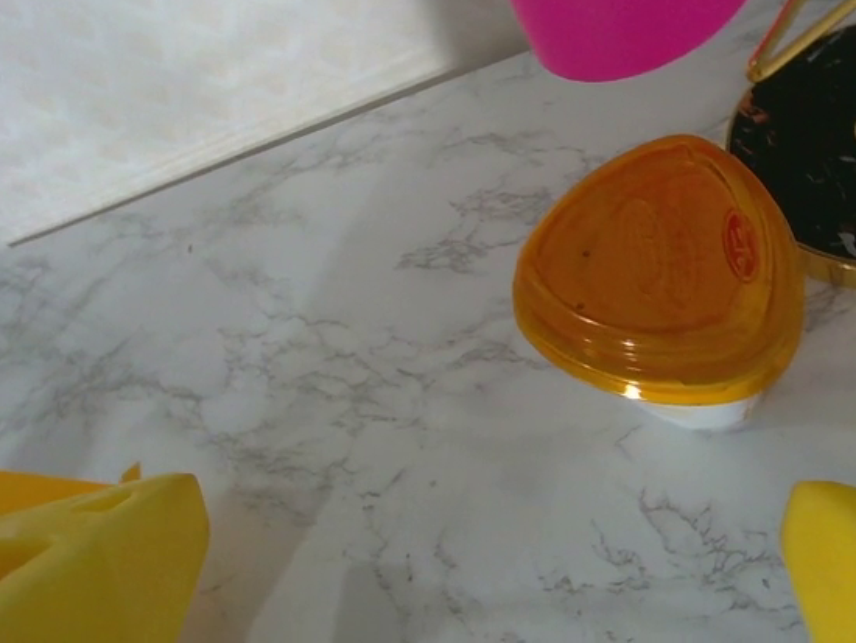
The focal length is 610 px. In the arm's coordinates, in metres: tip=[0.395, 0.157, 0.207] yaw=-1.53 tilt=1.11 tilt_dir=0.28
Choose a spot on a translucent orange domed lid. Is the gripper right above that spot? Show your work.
Translucent orange domed lid: pixel (659, 281)
Where the gripper would land: (708, 632)
Error right in the picture ≈ 0.019 m, ignoring height (the point only appears left of the landing spot because of the viewpoint)
Error up in the picture ≈ 0.091 m
Picture right, in the arm's axes = (cos(yaw), sin(yaw)) = (cos(-1.53), sin(-1.53)) = (0.041, -0.999)
Picture up, in the arm's axes = (-sin(yaw), cos(yaw)) = (0.999, 0.041)
Move = error right * picture right + error up * picture up = 0.019 * (0.041, -0.999) + 0.091 * (0.999, 0.041) = (0.092, -0.015) m
New position = tip + move = (0.395, 0.157) + (0.092, -0.015) = (0.487, 0.142) m
Distance to move = sqrt(0.092^2 + (-0.015)^2) = 0.093 m
Lined up (within 0.02 m)? 0.093 >= 0.02, so no
